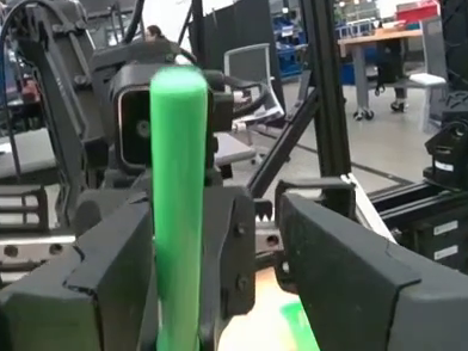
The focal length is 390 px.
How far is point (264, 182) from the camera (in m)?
0.53
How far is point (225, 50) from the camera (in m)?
3.70
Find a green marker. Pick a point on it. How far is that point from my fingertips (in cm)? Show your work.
Where the fingertips would meet: pixel (213, 207), depth ≈ 11.0 cm
Green marker: pixel (178, 86), depth ≈ 7.8 cm
Forward = object depth - fingertip depth = 7.8 - 11.0 = -3.2 cm
Right of the fingertips ≈ -1.0 cm
Down from the fingertips ≈ -3.0 cm
Total distance = sqrt(forward^2 + right^2 + down^2) = sqrt((-3.2)^2 + (-1.0)^2 + (-3.0)^2) = 4.5 cm
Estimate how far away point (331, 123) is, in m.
0.54
